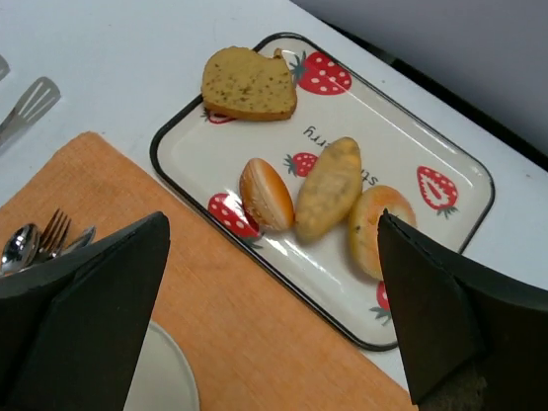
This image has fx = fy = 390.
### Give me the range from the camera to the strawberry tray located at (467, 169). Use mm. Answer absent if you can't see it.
Around 473 millimetres.

